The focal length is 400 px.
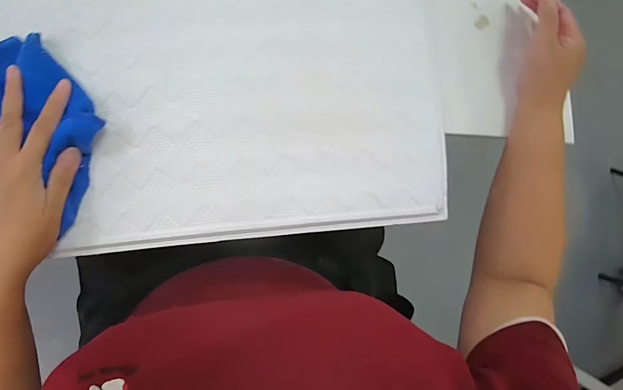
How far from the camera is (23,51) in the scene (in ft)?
0.759

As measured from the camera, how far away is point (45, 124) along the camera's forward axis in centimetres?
23.4

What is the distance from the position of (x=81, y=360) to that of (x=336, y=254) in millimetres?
348

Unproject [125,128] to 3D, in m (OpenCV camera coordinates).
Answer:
(-0.136, -0.053, 0.271)

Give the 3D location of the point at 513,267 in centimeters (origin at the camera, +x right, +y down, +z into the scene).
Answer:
(18.2, 5.8, 31.7)

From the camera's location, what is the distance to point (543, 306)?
307mm

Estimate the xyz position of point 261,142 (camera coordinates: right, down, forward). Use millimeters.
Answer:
(-37, -40, 296)

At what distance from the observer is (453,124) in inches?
13.02

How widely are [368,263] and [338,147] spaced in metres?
0.263

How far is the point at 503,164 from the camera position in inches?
13.85

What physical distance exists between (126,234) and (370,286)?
337 mm

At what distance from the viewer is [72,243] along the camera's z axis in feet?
0.875

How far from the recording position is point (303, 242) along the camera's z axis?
1.586ft

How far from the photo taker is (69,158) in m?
0.247

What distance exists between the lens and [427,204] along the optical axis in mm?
326
